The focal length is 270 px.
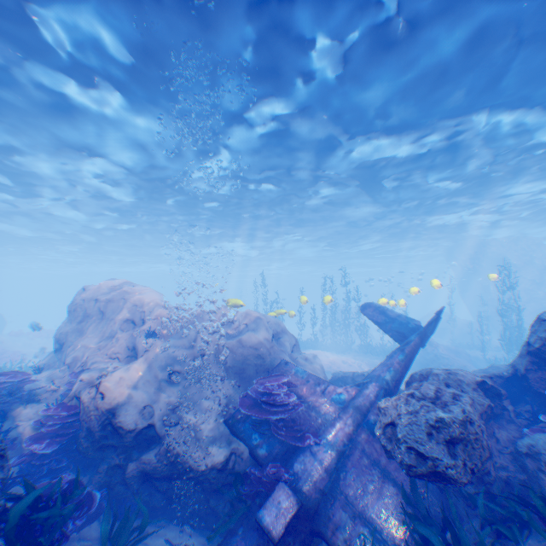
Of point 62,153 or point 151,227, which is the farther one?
point 151,227

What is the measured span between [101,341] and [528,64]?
18824mm

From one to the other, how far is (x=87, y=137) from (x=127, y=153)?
192cm

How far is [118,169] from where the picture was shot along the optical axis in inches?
663

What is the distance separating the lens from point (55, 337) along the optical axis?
42.1ft

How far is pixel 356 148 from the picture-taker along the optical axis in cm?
1464

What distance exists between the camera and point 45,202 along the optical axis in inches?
870

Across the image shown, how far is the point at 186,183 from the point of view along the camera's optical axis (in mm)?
18828

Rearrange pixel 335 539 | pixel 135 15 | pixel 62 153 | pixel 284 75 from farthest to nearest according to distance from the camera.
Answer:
pixel 62 153
pixel 284 75
pixel 135 15
pixel 335 539

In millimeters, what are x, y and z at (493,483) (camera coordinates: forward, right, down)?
(5484, 4430, 4225)

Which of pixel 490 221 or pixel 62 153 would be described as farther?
pixel 490 221

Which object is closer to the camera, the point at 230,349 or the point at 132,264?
the point at 230,349

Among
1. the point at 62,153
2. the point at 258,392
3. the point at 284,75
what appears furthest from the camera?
the point at 62,153

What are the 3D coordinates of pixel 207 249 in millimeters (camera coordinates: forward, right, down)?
(40281, -9630, -3462)

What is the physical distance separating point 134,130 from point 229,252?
29.3 m

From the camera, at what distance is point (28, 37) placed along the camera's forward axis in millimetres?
8617

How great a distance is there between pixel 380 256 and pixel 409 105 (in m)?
37.0

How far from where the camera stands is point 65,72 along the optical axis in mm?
9867

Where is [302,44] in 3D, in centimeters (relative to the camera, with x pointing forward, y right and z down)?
(887, 96, -741)

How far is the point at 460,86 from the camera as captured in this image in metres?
10.6

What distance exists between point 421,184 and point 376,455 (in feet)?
59.7

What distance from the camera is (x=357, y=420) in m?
7.04

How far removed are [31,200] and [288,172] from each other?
68.1 ft
